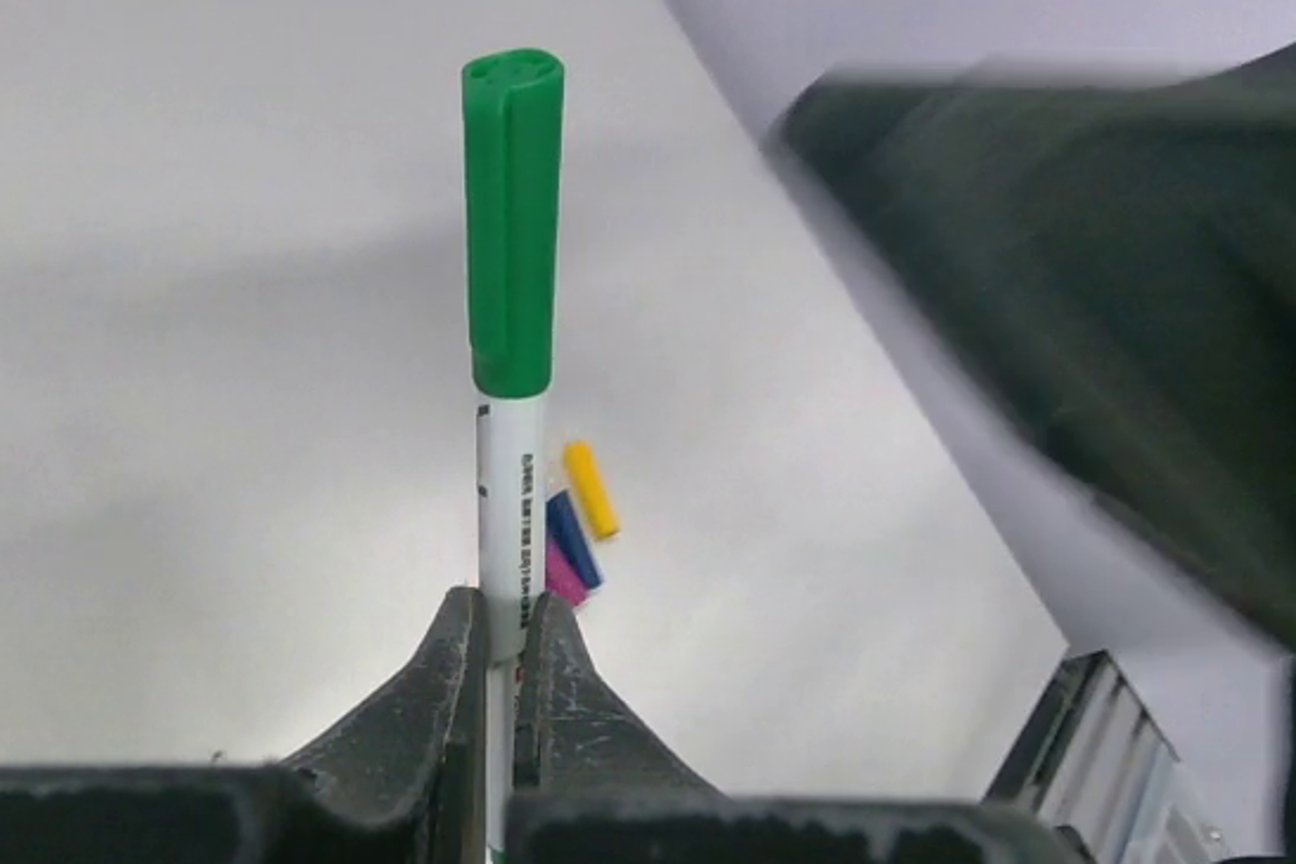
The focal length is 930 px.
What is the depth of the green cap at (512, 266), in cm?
11.4
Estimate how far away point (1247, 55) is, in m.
0.516
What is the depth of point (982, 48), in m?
0.595
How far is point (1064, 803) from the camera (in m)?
0.539
